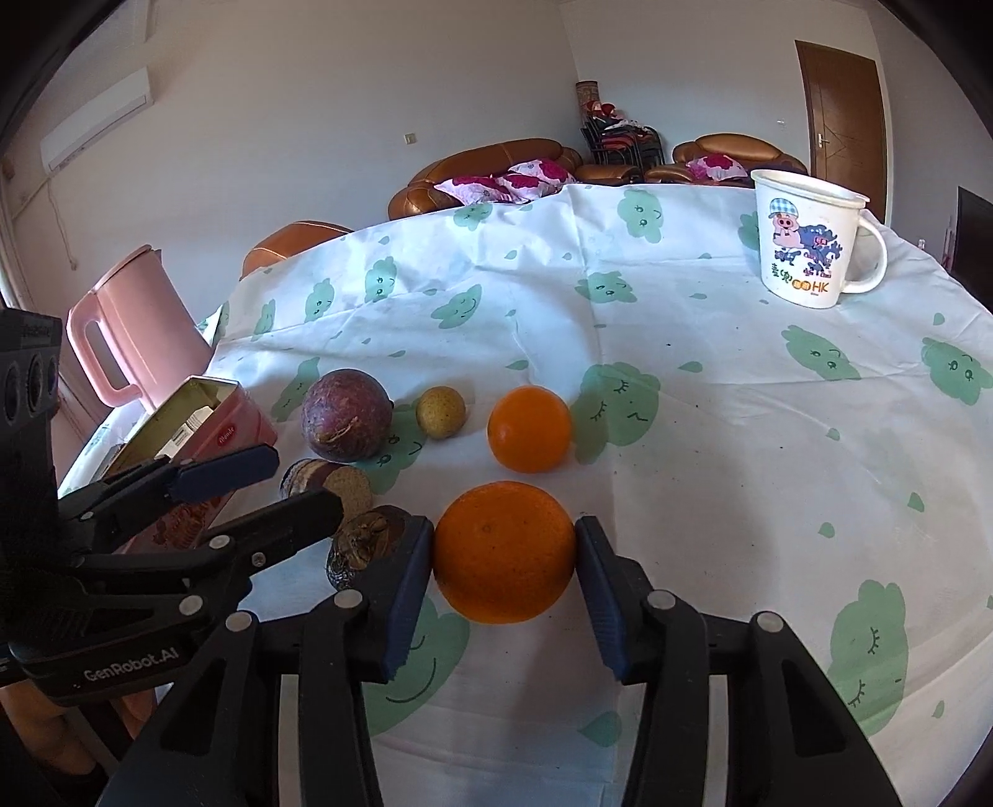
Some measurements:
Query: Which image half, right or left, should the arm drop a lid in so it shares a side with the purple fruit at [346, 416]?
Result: left
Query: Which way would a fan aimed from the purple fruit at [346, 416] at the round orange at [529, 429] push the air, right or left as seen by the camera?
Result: right
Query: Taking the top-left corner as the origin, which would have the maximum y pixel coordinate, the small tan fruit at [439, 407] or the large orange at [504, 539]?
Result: the large orange
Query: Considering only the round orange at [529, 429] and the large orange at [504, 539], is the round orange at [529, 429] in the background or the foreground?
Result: the background
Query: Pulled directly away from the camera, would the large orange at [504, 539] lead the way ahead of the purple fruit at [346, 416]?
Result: no
